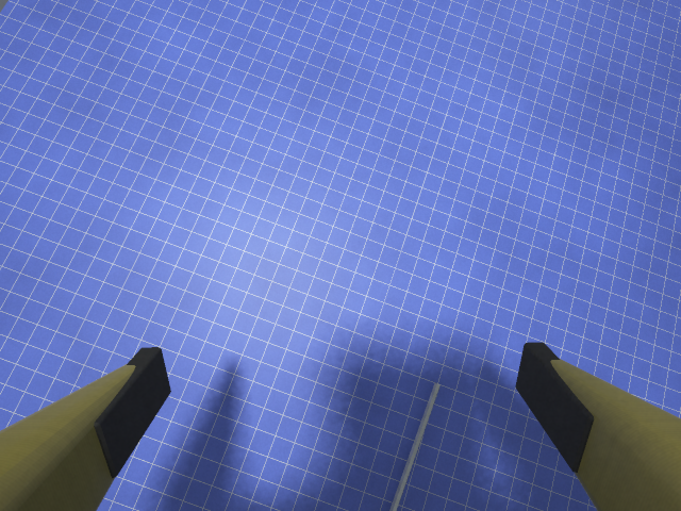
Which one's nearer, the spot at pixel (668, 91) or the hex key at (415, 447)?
the hex key at (415, 447)
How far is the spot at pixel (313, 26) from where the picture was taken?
~197 millimetres
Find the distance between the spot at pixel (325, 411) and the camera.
~160 millimetres
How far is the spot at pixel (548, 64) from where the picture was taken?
~204 millimetres
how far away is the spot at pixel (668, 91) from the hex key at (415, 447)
~254 millimetres
